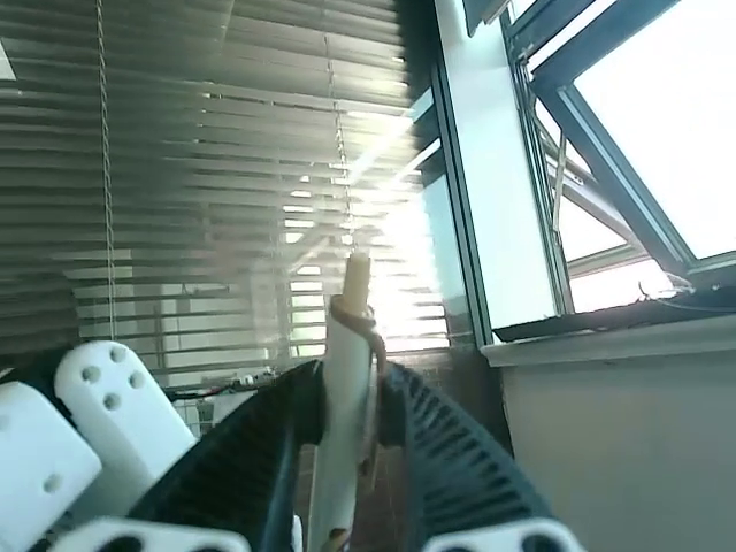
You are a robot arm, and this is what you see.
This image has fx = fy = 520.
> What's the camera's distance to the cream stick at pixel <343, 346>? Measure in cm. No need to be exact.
The cream stick at pixel <343, 346> appears at a camera distance of 12 centimetres.
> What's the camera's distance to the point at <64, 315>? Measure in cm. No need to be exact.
The point at <64, 315> appears at a camera distance of 58 centimetres.
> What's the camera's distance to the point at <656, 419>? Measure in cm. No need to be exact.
The point at <656, 419> appears at a camera distance of 54 centimetres.
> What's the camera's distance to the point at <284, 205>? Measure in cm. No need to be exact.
The point at <284, 205> appears at a camera distance of 72 centimetres.
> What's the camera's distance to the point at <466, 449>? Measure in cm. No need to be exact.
The point at <466, 449> appears at a camera distance of 9 centimetres.
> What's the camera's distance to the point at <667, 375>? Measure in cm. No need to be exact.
The point at <667, 375> appears at a camera distance of 52 centimetres.
